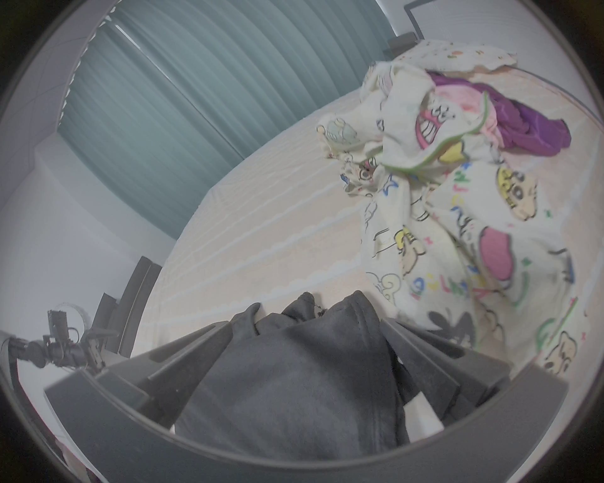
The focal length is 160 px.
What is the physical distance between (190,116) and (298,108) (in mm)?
936

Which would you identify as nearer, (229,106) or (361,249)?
(361,249)

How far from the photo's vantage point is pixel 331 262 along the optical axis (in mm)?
182

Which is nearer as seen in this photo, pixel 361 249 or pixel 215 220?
pixel 361 249

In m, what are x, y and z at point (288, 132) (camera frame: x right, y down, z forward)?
(-0.069, -0.596, 0.789)

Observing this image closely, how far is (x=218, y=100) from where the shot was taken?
3.157ft

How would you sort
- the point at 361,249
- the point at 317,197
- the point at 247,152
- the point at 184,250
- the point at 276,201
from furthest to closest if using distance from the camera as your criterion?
the point at 247,152, the point at 184,250, the point at 276,201, the point at 317,197, the point at 361,249

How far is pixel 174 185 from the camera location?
1.467 meters

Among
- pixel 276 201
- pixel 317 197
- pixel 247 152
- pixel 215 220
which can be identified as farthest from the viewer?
pixel 247 152

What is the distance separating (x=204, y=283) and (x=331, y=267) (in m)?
0.301

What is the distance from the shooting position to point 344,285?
0.515ft

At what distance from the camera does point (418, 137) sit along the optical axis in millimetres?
94

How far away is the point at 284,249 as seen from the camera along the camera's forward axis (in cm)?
24.1

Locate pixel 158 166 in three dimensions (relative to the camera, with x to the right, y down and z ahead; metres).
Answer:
(-1.504, -0.792, 1.273)

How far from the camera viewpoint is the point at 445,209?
83mm

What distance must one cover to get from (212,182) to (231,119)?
66.6cm

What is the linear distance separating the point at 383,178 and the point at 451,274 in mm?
111

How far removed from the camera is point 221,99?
3.153 feet

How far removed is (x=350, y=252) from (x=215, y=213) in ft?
1.946

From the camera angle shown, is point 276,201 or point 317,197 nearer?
point 317,197

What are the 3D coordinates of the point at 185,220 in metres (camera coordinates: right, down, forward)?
(-1.507, -0.279, 1.836)

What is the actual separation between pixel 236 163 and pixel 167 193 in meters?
0.970

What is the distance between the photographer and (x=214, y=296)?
0.276 m
